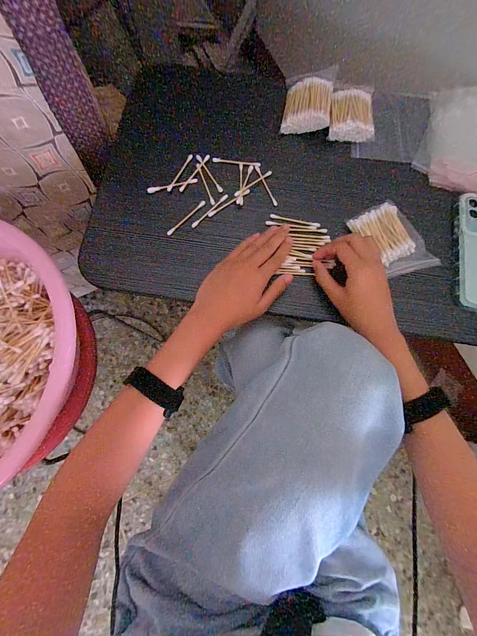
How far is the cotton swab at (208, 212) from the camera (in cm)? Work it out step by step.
Opposite edges: (191, 227), (227, 194)
Physical size ≈ 6.8 cm
Apparent size = sqrt((227 - 191)^2 + (227 - 194)^2) = 49 px
Focal length ≈ 270 px
Depth = focal length * physical size / apparent size = 270 * 6.8 / 49 = 37.5 cm
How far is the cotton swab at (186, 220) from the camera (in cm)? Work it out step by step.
Opposite edges: (167, 235), (205, 201)
Physical size ≈ 7.0 cm
Apparent size = sqrt((205 - 167)^2 + (235 - 201)^2) = 51 px
Depth = focal length * physical size / apparent size = 270 * 7.0 / 51 = 37.1 cm
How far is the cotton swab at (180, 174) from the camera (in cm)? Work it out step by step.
Opposite edges: (192, 155), (167, 191)
Physical size ≈ 6.3 cm
Apparent size = sqrt((192 - 167)^2 + (191 - 155)^2) = 44 px
Depth = focal length * physical size / apparent size = 270 * 6.3 / 44 = 38.7 cm
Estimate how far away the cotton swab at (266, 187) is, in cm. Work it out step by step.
Opposite edges: (258, 163), (277, 206)
Physical size ≈ 6.7 cm
Apparent size = sqrt((277 - 258)^2 + (206 - 163)^2) = 47 px
Depth = focal length * physical size / apparent size = 270 * 6.7 / 47 = 38.5 cm
